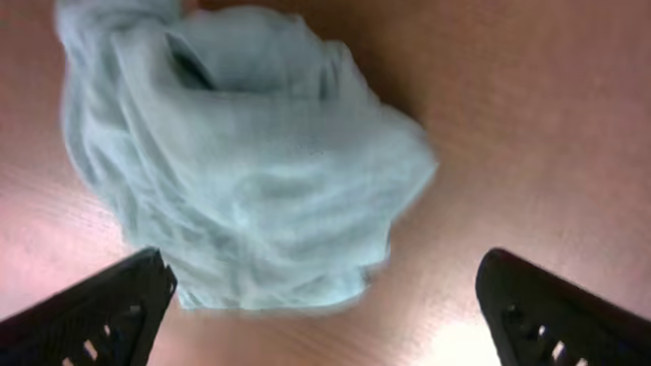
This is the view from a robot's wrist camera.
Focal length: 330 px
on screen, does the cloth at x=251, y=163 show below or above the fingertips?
The cloth at x=251, y=163 appears above the fingertips in the picture.
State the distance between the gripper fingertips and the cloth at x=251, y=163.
7.6 centimeters from the fingertips.
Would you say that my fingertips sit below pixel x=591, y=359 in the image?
No.
